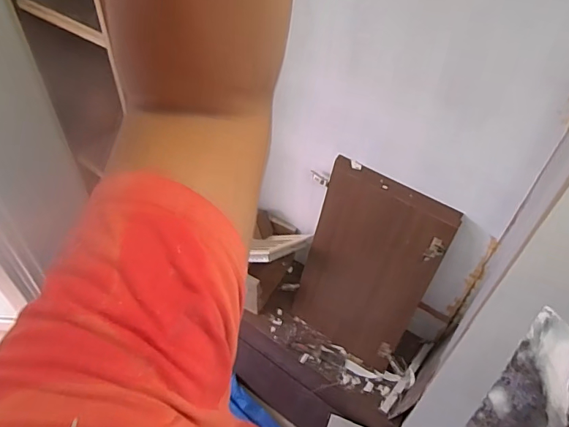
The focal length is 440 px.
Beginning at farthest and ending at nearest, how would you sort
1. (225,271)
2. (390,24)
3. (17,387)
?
(390,24) > (225,271) > (17,387)

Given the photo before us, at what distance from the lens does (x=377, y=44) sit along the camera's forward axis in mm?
1090

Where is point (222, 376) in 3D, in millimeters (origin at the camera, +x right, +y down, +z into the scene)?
(-34, 89, 243)

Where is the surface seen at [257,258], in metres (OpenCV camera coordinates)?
(-0.087, 0.142, 1.402)

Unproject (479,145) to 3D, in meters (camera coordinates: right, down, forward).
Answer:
(0.463, -0.161, 1.054)

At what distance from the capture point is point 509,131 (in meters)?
1.00

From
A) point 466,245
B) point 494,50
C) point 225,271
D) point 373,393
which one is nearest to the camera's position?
point 225,271

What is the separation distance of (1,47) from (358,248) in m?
1.46

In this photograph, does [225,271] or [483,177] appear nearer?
[225,271]

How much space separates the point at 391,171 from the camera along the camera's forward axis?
1.24 m

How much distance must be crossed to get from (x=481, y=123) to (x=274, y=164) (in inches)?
29.16

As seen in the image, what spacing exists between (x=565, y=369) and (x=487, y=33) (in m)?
0.78

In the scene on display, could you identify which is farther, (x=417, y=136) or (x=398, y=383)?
(x=398, y=383)

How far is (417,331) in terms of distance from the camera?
1661 millimetres

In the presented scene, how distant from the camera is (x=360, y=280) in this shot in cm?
146.1

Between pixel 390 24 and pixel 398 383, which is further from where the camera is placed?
pixel 398 383

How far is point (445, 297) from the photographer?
1.44m

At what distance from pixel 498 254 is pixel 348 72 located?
0.64 meters

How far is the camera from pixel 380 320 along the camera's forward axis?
4.833 ft

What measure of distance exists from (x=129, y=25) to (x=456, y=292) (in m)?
1.38

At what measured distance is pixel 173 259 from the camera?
0.701 ft

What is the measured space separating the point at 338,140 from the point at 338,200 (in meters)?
0.19

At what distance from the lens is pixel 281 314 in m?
1.67
